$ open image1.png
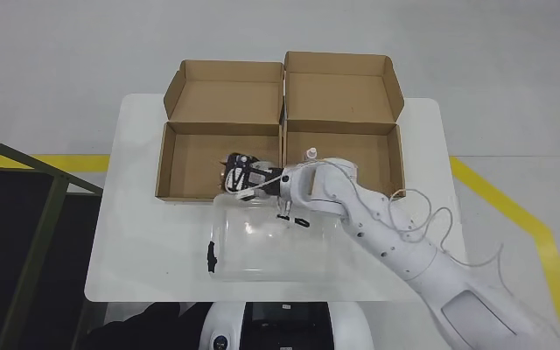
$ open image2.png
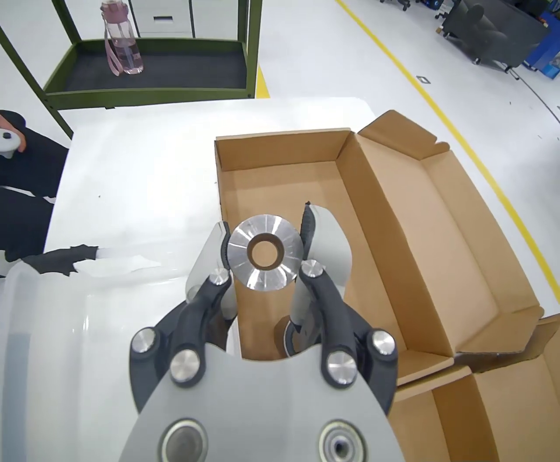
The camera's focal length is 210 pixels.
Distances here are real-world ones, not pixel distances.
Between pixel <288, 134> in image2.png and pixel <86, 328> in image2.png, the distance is 356 mm.
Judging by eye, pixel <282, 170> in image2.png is 352 mm from the camera.
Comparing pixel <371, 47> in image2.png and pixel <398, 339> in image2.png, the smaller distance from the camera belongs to pixel <398, 339> in image2.png.
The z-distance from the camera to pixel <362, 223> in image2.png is 319 mm.
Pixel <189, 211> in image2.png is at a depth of 311 mm.
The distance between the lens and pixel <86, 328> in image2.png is 234 mm.
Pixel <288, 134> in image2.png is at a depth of 301 mm.
